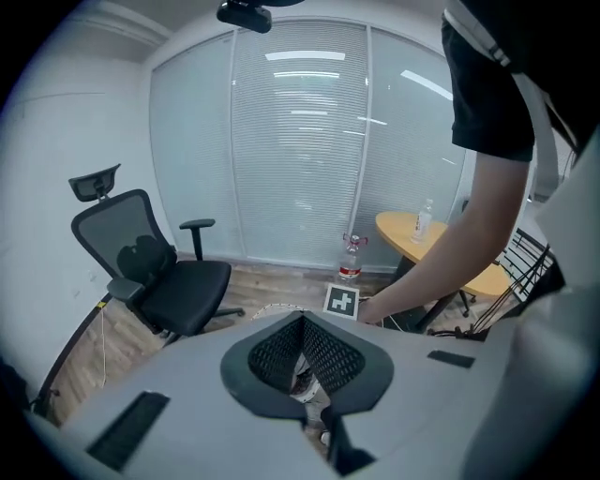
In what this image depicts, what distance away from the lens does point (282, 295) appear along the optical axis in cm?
119.4

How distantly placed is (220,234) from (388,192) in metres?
1.71

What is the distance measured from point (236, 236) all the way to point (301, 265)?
2.509 feet

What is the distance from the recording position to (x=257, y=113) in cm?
85.8

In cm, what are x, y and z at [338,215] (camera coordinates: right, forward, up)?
(34.3, 119.2, 22.4)

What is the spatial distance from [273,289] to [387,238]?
1.03 metres

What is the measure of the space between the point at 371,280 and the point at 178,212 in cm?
230.9

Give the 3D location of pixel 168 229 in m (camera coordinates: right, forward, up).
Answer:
(-1.763, 1.497, 0.158)

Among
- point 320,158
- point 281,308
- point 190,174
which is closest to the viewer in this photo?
point 281,308

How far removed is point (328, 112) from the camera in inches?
31.91

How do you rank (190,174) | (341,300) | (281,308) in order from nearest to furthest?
1. (341,300)
2. (281,308)
3. (190,174)

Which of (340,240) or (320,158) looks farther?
(340,240)

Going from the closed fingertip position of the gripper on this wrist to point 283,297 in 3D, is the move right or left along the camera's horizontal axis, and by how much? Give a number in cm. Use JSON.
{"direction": "left", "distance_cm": 14.6}

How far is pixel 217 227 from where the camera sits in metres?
1.42

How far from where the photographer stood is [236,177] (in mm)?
1135

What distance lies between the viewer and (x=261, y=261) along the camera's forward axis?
1.55 meters

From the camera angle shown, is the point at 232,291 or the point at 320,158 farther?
the point at 232,291

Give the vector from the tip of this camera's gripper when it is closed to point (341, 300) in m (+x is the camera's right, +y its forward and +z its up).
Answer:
(0.074, 0.147, -0.062)

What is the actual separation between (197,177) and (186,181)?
171 millimetres

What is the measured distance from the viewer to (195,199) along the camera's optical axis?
127.3cm

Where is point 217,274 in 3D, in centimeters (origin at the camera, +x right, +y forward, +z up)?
(-48.4, 76.3, -19.9)

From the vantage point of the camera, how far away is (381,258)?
1.33 meters

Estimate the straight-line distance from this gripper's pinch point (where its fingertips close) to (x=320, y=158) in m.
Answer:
1.13

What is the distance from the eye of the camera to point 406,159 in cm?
87.2

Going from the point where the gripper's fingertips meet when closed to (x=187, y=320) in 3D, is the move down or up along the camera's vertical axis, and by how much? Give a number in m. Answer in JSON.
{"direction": "down", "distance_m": 0.304}

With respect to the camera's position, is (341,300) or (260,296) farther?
(260,296)

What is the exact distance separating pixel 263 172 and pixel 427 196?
4.730 feet
